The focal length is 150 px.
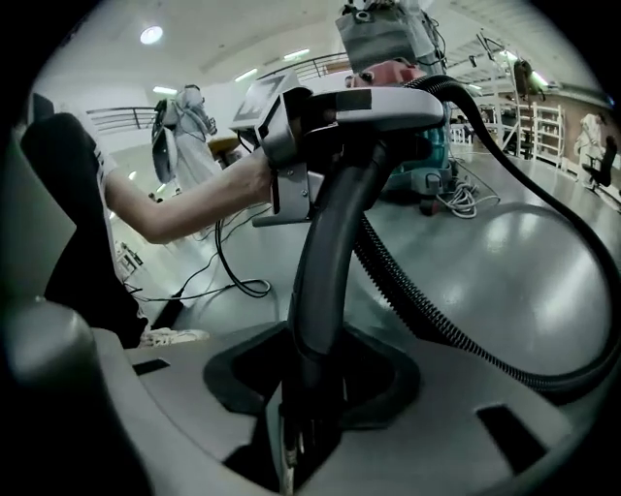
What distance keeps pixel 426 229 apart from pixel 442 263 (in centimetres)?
11.6

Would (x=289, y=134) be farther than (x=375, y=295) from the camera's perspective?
No

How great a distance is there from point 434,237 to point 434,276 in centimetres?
11.6

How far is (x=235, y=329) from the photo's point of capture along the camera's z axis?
0.248m

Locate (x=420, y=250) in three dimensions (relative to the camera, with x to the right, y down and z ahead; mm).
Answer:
(215, 0, 264)

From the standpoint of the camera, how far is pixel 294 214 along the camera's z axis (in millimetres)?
130

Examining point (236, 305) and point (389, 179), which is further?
point (389, 179)

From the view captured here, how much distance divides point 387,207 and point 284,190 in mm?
414

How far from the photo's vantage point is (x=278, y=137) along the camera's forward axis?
9.6 centimetres

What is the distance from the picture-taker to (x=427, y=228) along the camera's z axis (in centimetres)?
30.5

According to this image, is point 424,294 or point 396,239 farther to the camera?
point 396,239

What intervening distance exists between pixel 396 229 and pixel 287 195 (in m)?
0.315

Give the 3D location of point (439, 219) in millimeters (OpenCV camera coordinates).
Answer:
(323, -81, 313)

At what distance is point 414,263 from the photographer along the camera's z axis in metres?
0.247

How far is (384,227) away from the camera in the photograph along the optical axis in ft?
1.197

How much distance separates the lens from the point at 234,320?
267mm

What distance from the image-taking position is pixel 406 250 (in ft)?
0.912
